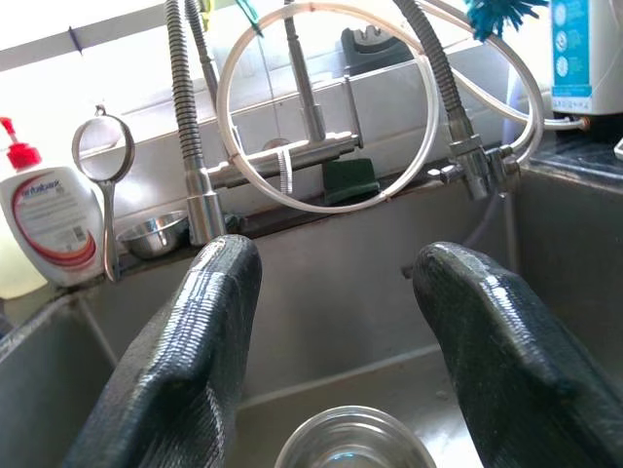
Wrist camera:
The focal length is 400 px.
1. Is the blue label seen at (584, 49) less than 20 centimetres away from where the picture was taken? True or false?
False.
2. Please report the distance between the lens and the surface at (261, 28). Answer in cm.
Around 40.4 centimetres.
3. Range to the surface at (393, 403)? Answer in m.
Around 0.466 metres.
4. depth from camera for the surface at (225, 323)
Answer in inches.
Around 2.6 inches.
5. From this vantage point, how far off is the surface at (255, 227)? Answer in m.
Around 0.452 metres.
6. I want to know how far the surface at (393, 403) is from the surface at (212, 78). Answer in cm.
Around 42.5 centimetres.
